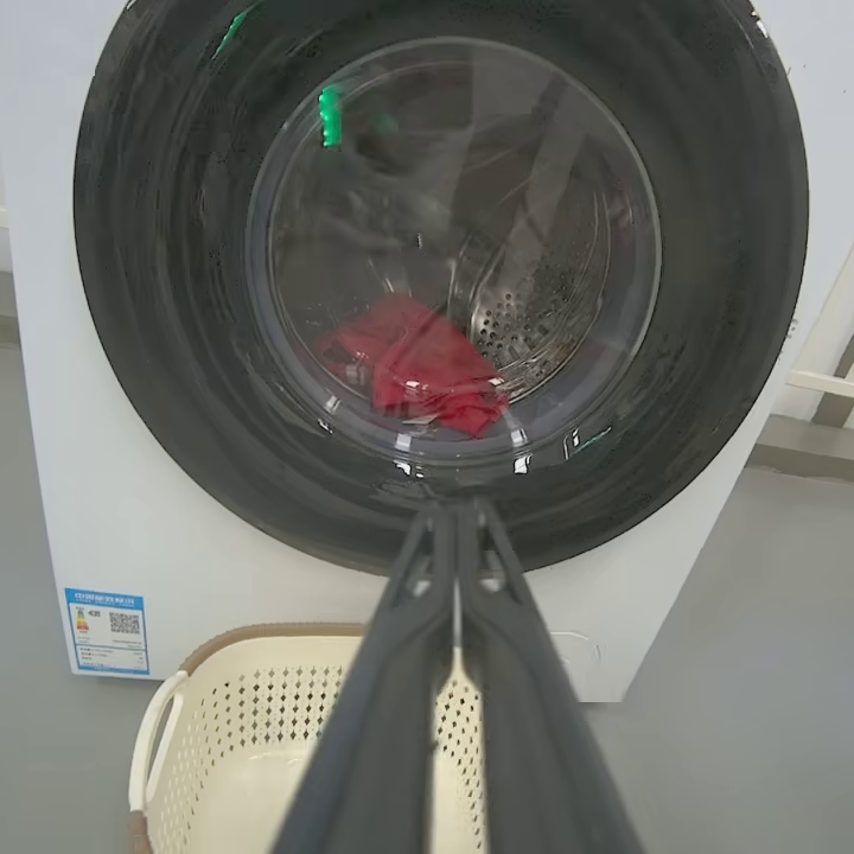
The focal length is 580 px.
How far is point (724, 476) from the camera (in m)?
0.49
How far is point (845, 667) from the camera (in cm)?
78.1
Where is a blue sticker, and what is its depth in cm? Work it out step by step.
Position in the image: (108, 618)
Opposite edges: (71, 633), (146, 628)
Size in pixels = sqrt((146 - 71)^2 + (633 - 628)^2) = 75 px
Physical size ≈ 6.2 cm
Depth = focal length * physical size / size in pixels = 580 * 6.2 / 75 = 47.9 cm
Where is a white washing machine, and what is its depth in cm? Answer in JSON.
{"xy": [572, 211], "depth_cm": 41.2}
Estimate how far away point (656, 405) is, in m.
0.42
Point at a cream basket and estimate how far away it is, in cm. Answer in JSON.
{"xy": [250, 692], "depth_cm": 48.2}
